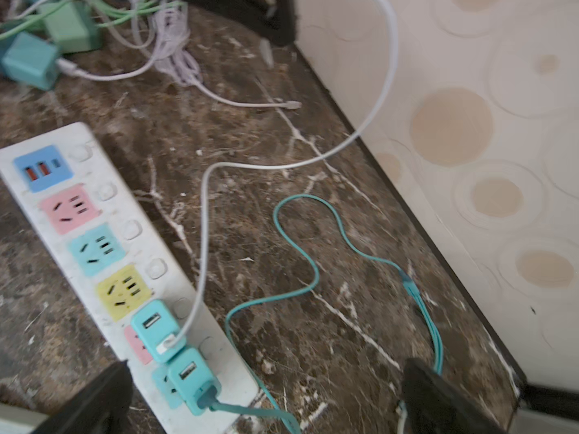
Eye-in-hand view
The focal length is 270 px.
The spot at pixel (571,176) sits 34.3 centimetres from the camera.
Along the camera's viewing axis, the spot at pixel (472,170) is 41.1 centimetres out.
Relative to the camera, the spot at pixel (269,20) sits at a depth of 16.9 centimetres.
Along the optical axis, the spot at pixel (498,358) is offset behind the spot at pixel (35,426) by 26.9 centimetres.
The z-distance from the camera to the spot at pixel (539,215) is 38.2 centimetres.
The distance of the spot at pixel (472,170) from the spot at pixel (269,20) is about 36.5 centimetres.
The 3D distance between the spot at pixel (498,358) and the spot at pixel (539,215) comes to 21.9 centimetres.
